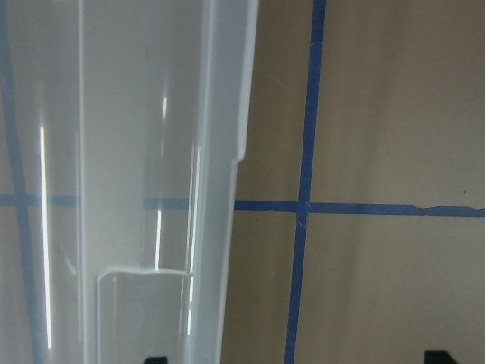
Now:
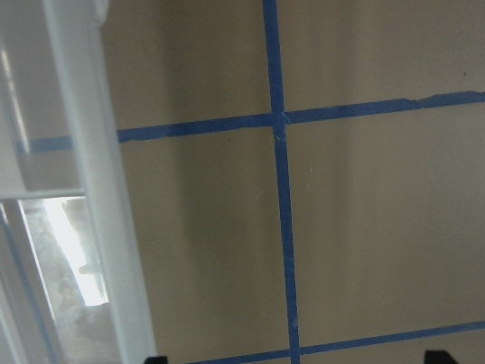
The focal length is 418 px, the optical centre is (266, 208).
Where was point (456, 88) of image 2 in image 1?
[456, 202]
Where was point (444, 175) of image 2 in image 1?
[439, 275]
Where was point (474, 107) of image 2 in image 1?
[470, 221]
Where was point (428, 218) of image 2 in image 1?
[421, 311]
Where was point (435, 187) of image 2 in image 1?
[430, 284]
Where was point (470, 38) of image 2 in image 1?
[471, 164]
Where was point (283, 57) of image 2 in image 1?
[315, 157]
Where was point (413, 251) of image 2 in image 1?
[404, 340]
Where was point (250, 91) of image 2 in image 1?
[283, 181]
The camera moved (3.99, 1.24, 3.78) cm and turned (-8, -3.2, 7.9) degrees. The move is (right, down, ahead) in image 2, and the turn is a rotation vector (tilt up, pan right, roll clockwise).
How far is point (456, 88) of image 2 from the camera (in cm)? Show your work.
In image 1: (456, 202)
Lens distortion: small
Corrected for the turn = (456, 202) rotated by (8, 3.2, -7.9) degrees = (481, 113)
Shift in x = 481 - 456 = 25 px
Pixels from centre = 481 - 266 = 215 px
Depth = (focal length * move right - pixels from centre * move ahead) / shift = (418 * 3.99 - 215 * 3.78) / 25 = (1667.82 - 812.7) / 25 = 855.12 / 25 = 34.2 cm
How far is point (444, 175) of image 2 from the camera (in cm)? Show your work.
In image 1: (439, 275)
Lens distortion: small
Corrected for the turn = (439, 275) rotated by (8, 3.2, -7.9) degrees = (469, 191)
Shift in x = 469 - 444 = 25 px
Pixels from centre = 469 - 266 = 203 px
Depth = (focal length * move right - pixels from centre * move ahead) / shift = (418 * 3.99 - 203 * 3.78) / 25 = (1667.82 - 767.34) / 25 = 900.48 / 25 = 36.0 cm
